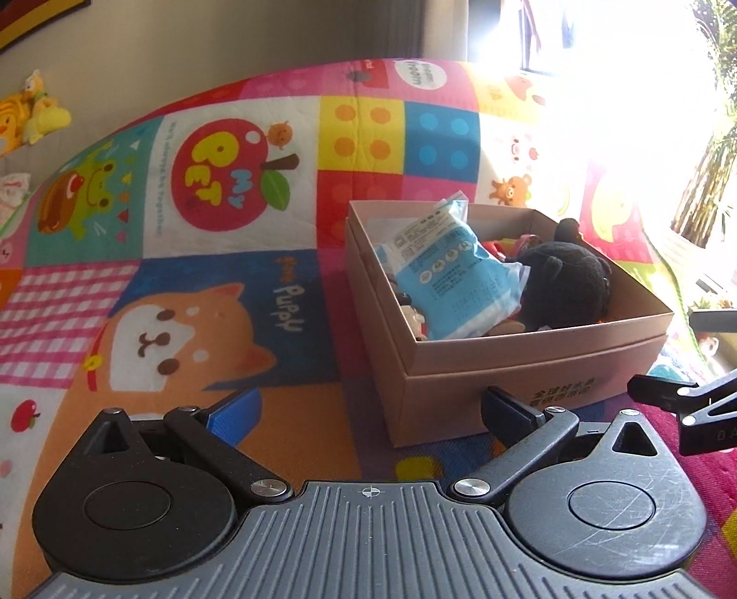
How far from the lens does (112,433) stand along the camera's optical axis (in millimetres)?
74

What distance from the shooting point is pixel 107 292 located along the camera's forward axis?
0.889ft

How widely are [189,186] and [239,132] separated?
82 mm

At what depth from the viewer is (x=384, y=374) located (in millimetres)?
178

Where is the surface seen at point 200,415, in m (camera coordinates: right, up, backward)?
(-0.054, -0.035, -0.096)

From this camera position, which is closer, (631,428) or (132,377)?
(631,428)

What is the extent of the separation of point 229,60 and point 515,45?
2.376 metres

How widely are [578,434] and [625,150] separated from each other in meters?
0.617

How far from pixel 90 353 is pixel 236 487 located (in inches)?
9.25

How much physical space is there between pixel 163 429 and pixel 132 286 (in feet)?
0.881

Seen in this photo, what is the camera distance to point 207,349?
22.1 cm

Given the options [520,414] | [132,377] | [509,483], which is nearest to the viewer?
[509,483]

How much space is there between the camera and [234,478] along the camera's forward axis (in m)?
0.064

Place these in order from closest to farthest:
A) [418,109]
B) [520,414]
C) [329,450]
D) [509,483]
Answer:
[509,483] → [520,414] → [329,450] → [418,109]

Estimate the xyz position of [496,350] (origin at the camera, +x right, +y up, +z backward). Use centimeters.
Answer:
(5.3, -1.9, -13.7)

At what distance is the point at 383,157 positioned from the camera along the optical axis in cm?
37.1

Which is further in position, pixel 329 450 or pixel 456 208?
pixel 456 208

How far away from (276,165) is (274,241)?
0.278 ft

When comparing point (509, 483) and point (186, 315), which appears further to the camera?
point (186, 315)

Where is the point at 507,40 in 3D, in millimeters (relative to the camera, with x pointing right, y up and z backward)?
(1103, 2108, -1972)

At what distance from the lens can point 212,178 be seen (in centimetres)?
33.4

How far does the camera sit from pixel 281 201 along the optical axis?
0.360m

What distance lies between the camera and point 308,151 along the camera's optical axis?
0.352 m
